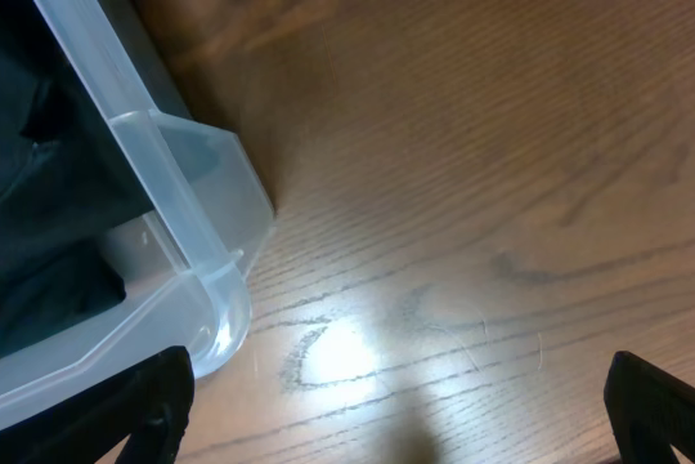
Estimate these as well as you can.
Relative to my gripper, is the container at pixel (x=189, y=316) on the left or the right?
Left.
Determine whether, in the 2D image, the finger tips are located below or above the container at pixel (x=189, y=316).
Below.
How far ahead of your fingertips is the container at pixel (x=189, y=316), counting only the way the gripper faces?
16.1 centimeters.
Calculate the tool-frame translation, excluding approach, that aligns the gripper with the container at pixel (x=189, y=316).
14.4 centimeters to the left, 10.1 centimeters down.
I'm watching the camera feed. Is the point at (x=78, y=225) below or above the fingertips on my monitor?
Above.
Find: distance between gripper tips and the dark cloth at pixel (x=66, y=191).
19.5 centimeters.
